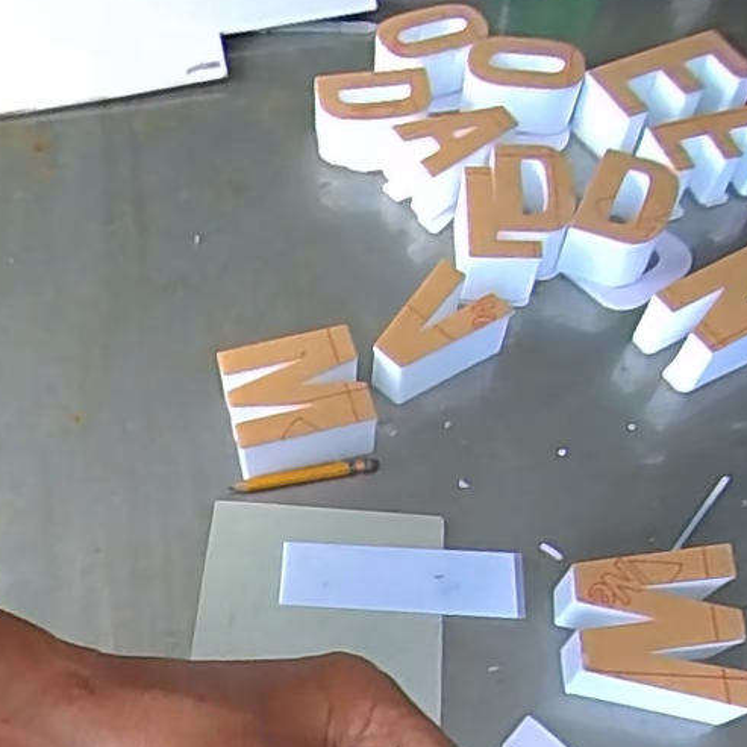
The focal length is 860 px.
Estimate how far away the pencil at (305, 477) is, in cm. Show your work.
Edge pixels: (231, 489), (379, 462)
Real size across the line of sight ≈ 9.3 cm
Size in pixels = √((379 - 231)² + (489 - 462)²) = 150 px
Distance from the camera = focal length × real size / size in pixels = 860 × 9.3 / 150 = 53.3 cm
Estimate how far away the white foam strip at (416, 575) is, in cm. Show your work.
Edge pixels: (281, 574), (522, 586)
Real size across the line of sight ≈ 13.8 cm
Size in pixels = √((522 - 281)² + (586 - 574)²) = 241 px
Distance from the camera = focal length × real size / size in pixels = 860 × 13.8 / 241 = 49.2 cm
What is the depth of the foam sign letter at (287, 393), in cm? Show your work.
Edge pixels: (229, 418), (368, 386)
Real size across the line of sight ≈ 8.9 cm
Size in pixels = √((368 - 229)² + (418 - 386)²) = 143 px
Distance from the camera = focal length × real size / size in pixels = 860 × 8.9 / 143 = 53.5 cm
